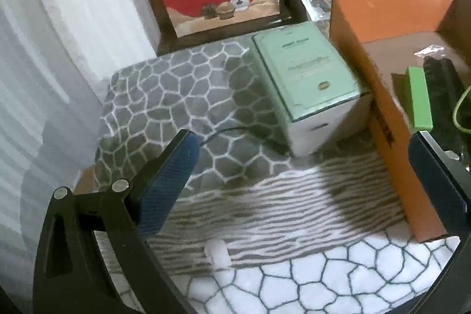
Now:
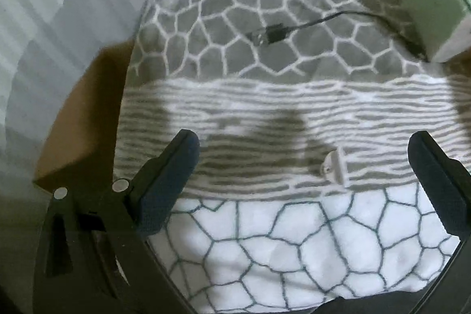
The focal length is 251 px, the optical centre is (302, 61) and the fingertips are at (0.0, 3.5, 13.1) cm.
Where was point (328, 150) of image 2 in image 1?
[213, 241]
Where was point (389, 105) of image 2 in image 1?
[258, 203]
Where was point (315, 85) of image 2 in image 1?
[201, 196]
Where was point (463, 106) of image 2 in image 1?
[338, 188]
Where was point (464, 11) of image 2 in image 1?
[286, 121]
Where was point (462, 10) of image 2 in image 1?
[285, 120]
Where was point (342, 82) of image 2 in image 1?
[220, 191]
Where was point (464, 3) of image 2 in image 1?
[286, 113]
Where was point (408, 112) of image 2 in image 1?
[276, 206]
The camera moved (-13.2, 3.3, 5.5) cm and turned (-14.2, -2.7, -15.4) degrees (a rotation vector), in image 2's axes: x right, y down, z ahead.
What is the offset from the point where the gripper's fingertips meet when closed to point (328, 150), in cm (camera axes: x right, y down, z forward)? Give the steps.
Match in image 1: (213, 241)
Lens distortion: too large to triangulate
Depth by eye ≈ 16.9 cm
Right of the camera ≈ 1.8 cm
Down from the camera ≈ 6.3 cm
From the fingertips = (right, down, depth) − fingertips = (1.8, 6.3, 16.9) − (0.0, 3.5, 13.1) = (1.8, 2.8, 3.8) cm
Between the fingers? no
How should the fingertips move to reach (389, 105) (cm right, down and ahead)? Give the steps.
Match in image 1: (258, 203)
Lens distortion: too large to triangulate
Depth by eye ≈ 19.3 cm
Right of the camera ≈ 7.0 cm
Down from the camera ≈ 3.5 cm
From the fingertips = (right, down, depth) − fingertips = (7.0, 3.5, 19.3) − (0.0, 3.5, 13.1) = (7.0, 0.0, 6.2) cm
Between the fingers? no
